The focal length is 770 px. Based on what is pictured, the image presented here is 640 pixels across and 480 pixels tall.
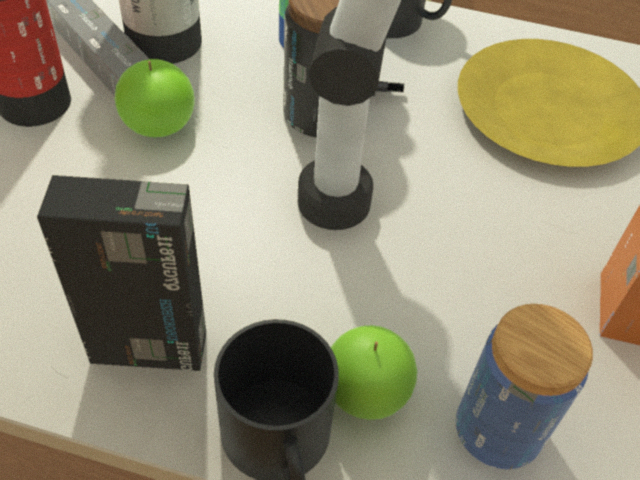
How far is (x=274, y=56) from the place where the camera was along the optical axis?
896 millimetres

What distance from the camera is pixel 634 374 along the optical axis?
65.2 cm

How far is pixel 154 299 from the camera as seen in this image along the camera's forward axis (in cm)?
55.3

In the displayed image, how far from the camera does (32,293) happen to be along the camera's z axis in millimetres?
672

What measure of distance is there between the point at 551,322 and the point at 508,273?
0.196 meters

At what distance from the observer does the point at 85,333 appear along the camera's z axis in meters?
0.594

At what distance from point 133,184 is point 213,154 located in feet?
0.945

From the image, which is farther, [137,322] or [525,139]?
[525,139]

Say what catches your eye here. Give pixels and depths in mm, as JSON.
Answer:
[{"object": "plate", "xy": [552, 102], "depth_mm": 863}]

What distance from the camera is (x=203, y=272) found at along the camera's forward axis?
69.6 centimetres

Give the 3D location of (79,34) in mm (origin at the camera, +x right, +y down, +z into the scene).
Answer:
(-264, -226, 842)

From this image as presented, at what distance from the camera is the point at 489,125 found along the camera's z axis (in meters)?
0.820

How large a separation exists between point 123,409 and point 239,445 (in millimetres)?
118

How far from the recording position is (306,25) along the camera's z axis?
708mm

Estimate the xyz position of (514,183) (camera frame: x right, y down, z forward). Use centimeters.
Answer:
(19.9, -5.8, 78.7)

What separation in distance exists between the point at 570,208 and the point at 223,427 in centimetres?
42.2

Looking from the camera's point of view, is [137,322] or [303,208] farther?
[303,208]

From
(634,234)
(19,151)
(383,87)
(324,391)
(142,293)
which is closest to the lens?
(142,293)
